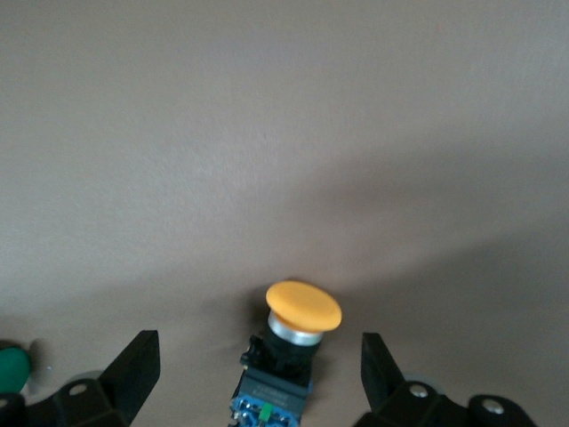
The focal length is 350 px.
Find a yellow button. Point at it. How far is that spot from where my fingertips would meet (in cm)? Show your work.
Where the fingertips would meet: pixel (264, 340), depth ≈ 16.4 cm
Yellow button: pixel (299, 304), depth ≈ 16.6 cm
Ahead = object depth - fingertip depth = 16.6 - 16.4 = 0.2 cm
Right of the fingertips ≈ 1.7 cm
Down from the fingertips ≈ -1.6 cm
Straight-line distance = sqrt(ahead^2 + right^2 + down^2) = sqrt(0.2^2 + 1.7^2 + (-1.6)^2) = 2.3 cm
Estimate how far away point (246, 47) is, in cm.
18.1
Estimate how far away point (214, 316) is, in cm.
20.0
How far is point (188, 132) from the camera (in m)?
0.190
